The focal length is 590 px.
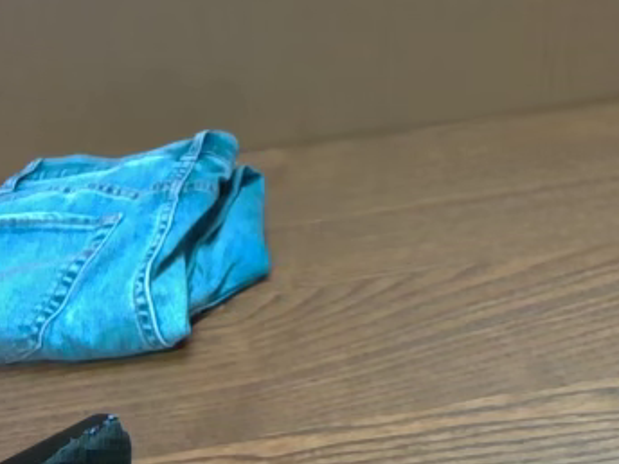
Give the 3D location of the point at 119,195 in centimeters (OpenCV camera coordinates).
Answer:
(-13.9, -2.7, 47.0)

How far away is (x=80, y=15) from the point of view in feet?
1.861

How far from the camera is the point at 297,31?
1.847ft

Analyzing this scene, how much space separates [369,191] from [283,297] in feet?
0.495

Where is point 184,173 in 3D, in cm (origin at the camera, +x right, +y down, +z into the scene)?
(-9.3, -4.5, 47.2)

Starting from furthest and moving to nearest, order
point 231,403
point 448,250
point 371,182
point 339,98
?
point 339,98 > point 371,182 > point 448,250 > point 231,403

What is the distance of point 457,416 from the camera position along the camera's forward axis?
0.292 metres

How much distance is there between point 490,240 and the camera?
418 mm

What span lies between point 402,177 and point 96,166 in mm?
263

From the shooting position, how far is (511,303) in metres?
0.354

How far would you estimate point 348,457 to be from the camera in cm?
28.7

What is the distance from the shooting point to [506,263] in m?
0.389

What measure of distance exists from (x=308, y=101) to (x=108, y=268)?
282mm

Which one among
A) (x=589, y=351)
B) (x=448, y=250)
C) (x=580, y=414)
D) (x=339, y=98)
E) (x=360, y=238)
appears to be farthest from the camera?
(x=339, y=98)

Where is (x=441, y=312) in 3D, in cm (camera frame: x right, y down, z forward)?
(8.4, 5.1, 36.2)

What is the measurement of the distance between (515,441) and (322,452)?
0.315ft

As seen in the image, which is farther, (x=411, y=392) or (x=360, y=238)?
(x=360, y=238)

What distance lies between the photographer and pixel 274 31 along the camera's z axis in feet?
1.852

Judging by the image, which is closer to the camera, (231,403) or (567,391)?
(567,391)

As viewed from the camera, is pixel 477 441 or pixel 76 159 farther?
pixel 76 159

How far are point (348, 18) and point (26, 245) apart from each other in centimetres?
33.1

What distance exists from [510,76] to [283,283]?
334 mm

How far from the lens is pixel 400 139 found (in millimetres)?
596
